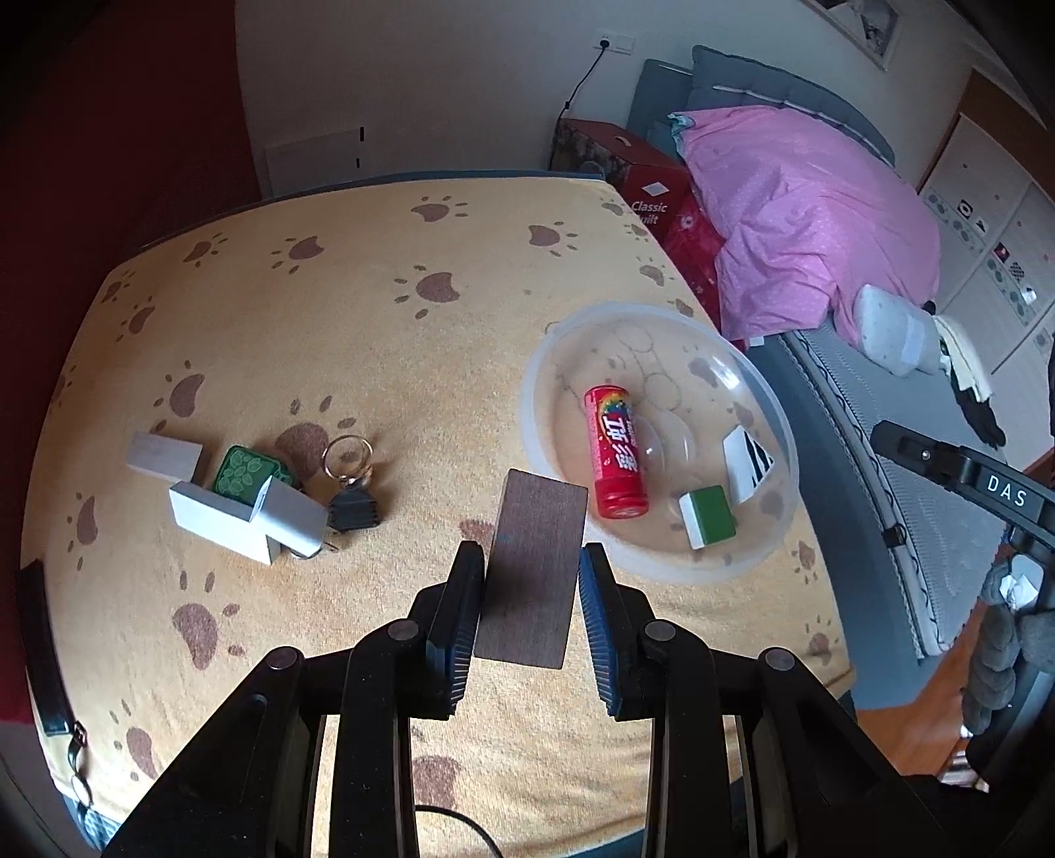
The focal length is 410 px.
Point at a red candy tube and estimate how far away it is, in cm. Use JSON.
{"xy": [620, 495], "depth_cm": 24.8}
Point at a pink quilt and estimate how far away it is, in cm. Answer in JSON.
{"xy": [815, 218], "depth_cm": 78.7}
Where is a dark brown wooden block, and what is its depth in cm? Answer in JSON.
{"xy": [533, 567], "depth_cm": 11.8}
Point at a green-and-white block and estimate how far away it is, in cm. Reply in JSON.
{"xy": [705, 507], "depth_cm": 25.9}
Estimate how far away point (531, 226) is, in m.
0.406
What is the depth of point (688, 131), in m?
1.097
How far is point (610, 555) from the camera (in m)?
0.222
